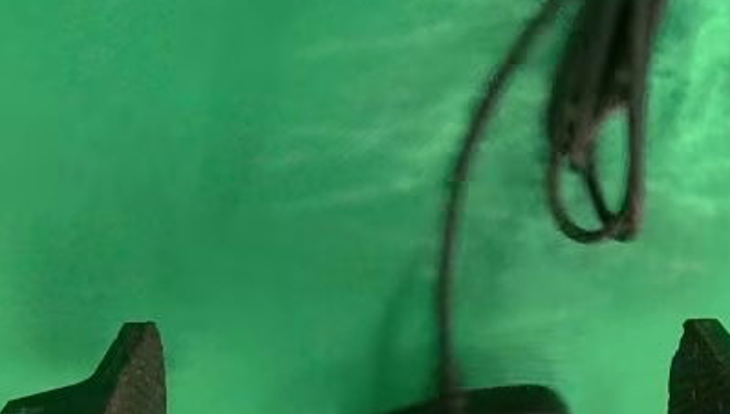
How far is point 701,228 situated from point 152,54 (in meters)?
0.123

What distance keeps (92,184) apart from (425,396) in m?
0.083

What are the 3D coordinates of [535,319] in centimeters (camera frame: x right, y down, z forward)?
(3.8, 2.5, 17.6)

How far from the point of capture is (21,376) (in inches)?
6.24

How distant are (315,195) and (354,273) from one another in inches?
0.72

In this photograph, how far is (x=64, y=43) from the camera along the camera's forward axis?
0.153m

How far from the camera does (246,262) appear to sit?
0.164m

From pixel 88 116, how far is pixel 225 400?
0.063 meters

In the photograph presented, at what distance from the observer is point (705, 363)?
13.1 cm

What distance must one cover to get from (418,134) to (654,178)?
2.13 inches

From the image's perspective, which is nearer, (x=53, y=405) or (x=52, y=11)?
(x=53, y=405)

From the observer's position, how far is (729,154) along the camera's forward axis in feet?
0.588

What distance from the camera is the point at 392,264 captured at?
16.9cm

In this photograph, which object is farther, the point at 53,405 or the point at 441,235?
the point at 441,235

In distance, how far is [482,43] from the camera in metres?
0.167

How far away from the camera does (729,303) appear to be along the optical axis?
18.4cm

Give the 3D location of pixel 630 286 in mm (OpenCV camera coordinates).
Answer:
(60, 18, 179)

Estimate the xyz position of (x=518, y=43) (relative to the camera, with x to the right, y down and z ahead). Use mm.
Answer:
(31, -33, 168)

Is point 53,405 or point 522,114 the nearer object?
point 53,405

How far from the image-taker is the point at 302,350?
16.8 centimetres

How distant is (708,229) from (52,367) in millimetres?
146
